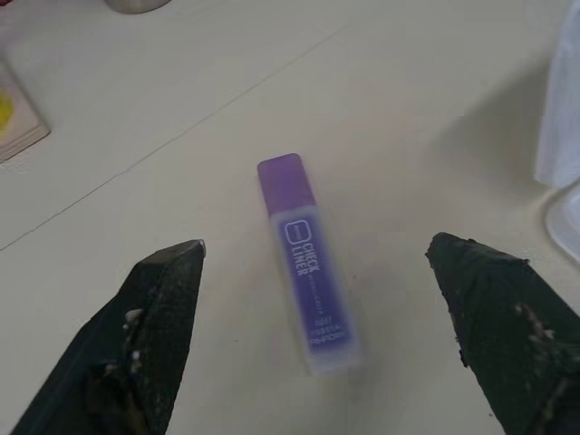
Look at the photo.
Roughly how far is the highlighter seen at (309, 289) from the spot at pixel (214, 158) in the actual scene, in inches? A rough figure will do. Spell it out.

four inches

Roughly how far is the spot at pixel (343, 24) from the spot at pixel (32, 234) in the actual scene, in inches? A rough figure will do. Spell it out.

ten inches

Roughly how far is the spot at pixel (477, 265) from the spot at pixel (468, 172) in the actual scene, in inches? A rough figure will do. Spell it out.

six inches

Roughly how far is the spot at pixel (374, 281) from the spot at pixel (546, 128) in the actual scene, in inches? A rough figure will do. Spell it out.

four inches

